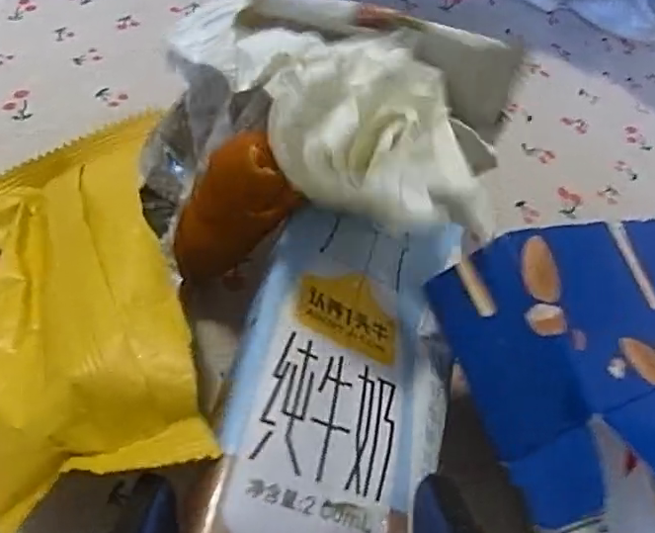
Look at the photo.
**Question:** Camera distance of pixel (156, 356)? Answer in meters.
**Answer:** 0.117 m.

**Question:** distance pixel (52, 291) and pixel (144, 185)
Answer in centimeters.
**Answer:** 3.6 cm.

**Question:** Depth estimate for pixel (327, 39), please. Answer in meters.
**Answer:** 0.151 m.

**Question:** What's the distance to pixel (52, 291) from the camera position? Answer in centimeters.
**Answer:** 13.3 cm.

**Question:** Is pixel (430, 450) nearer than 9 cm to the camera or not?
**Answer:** No.

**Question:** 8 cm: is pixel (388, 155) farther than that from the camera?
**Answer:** Yes.

